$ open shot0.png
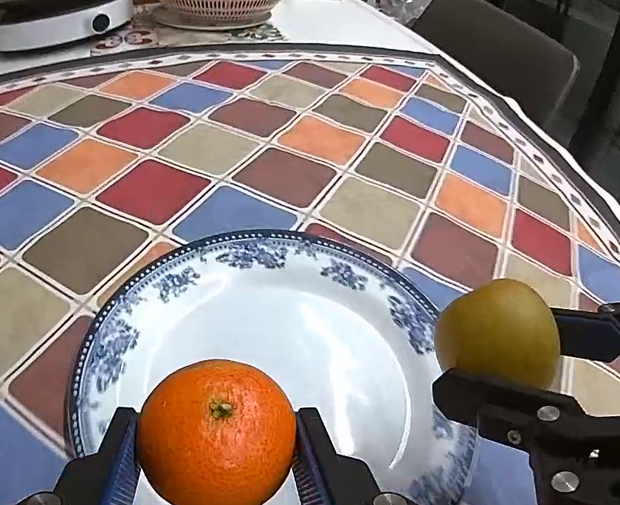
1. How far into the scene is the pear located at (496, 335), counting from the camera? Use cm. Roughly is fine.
14
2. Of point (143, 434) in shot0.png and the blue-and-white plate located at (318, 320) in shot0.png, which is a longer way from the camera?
blue-and-white plate located at (318, 320) in shot0.png
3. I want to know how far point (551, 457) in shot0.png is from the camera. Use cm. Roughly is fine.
10
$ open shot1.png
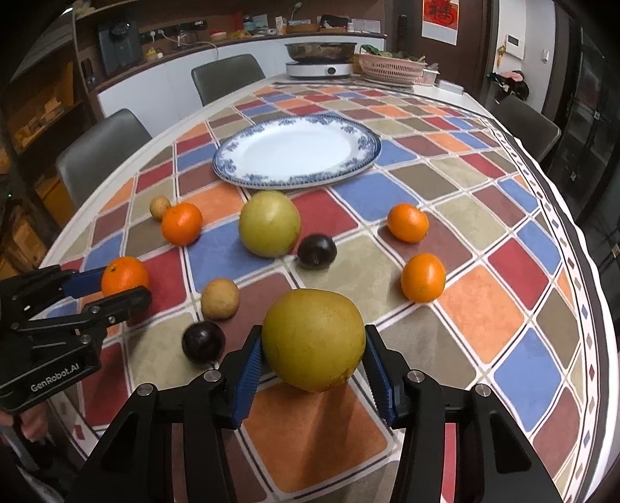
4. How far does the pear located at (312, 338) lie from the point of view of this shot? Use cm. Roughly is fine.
9
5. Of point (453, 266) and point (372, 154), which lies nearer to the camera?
point (453, 266)
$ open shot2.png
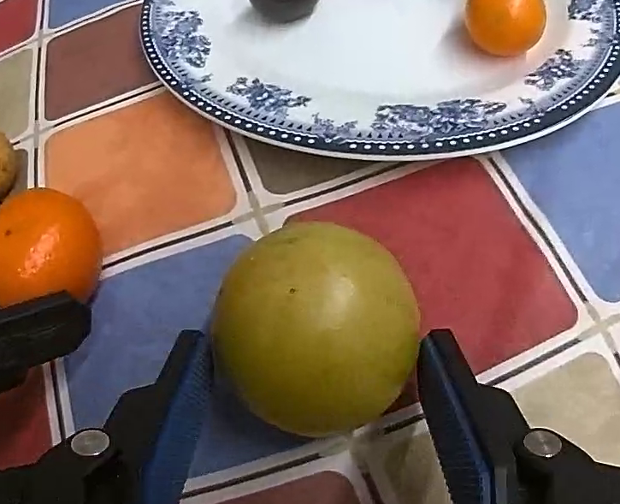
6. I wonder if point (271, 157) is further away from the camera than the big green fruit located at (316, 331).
Yes.
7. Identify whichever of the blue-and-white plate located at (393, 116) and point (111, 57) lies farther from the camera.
point (111, 57)
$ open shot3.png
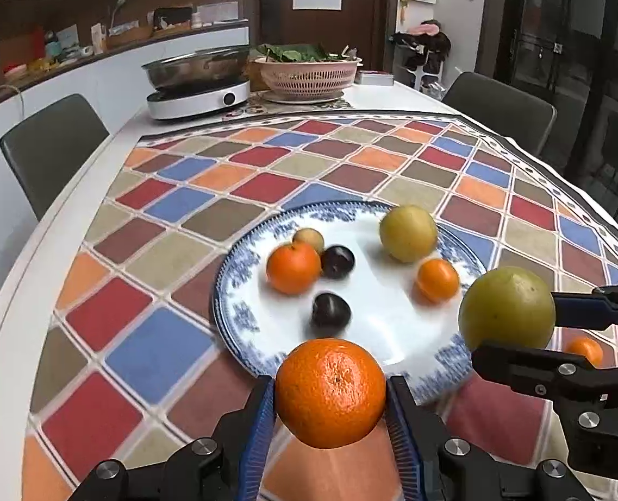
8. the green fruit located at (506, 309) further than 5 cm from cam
Yes.
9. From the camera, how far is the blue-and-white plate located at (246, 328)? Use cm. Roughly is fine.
22
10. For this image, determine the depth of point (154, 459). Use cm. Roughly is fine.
15
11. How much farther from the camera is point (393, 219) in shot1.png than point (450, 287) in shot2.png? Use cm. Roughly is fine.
3
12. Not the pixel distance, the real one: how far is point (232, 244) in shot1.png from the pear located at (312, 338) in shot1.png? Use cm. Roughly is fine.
14
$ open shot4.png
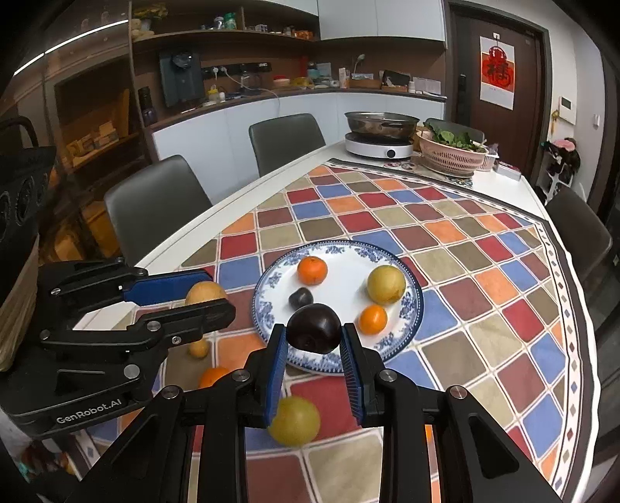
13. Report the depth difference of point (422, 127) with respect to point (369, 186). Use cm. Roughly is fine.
11
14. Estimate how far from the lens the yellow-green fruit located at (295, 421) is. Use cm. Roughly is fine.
16
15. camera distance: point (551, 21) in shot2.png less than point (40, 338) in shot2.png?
No.
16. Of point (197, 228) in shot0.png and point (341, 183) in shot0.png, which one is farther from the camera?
point (341, 183) in shot0.png
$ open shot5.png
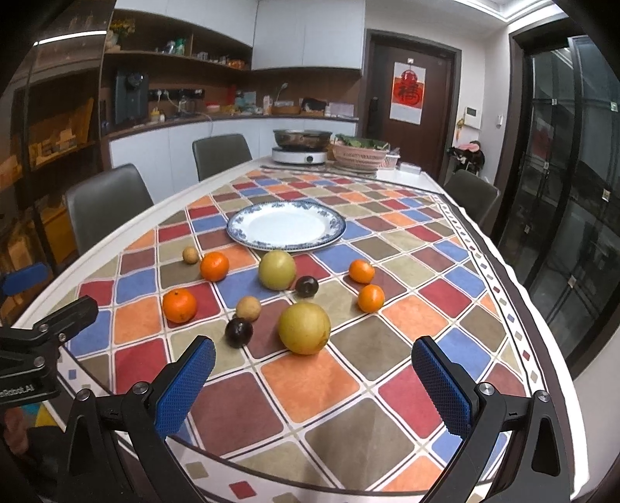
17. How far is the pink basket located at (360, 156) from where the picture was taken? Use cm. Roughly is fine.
82
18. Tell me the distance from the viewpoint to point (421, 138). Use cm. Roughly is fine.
205
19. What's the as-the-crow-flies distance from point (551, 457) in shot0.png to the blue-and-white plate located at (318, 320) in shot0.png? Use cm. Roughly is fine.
18
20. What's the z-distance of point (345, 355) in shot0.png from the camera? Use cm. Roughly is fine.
25
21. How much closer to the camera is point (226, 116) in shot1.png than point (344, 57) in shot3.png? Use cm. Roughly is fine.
29
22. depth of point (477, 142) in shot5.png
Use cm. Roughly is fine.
168
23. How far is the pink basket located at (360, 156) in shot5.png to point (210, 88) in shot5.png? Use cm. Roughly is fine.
176
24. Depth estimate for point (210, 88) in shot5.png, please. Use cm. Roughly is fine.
154
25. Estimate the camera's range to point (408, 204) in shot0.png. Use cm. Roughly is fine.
37
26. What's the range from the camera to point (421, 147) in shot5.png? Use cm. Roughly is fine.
210
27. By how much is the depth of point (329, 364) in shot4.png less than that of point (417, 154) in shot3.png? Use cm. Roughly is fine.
25
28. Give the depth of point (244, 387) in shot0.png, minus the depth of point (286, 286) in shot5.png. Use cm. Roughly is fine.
-19
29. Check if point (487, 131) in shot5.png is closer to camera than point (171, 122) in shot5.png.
No.
